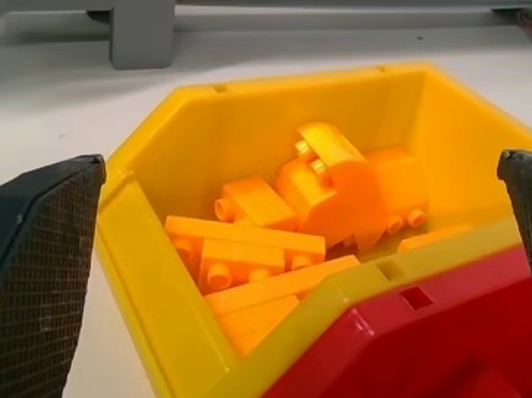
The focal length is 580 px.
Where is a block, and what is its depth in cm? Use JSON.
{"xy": [249, 201], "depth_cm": 24.8}
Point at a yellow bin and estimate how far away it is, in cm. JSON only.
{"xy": [211, 135], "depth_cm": 24.0}
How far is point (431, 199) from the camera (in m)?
0.290
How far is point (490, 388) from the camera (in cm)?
16.6
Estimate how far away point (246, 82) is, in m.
0.245
